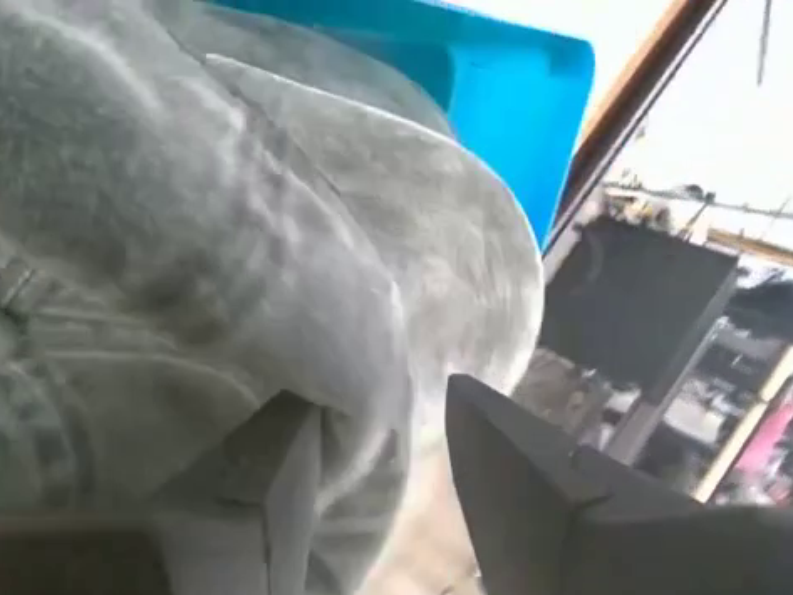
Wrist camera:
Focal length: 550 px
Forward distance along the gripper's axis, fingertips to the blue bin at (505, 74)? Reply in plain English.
17.4 cm in the pointing direction.
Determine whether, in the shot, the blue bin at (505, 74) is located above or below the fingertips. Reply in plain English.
The blue bin at (505, 74) appears above the fingertips in the shot.
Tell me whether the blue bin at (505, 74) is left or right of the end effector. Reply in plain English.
It's right for the blue bin at (505, 74).
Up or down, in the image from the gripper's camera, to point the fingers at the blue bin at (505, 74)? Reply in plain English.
Needs to go up.
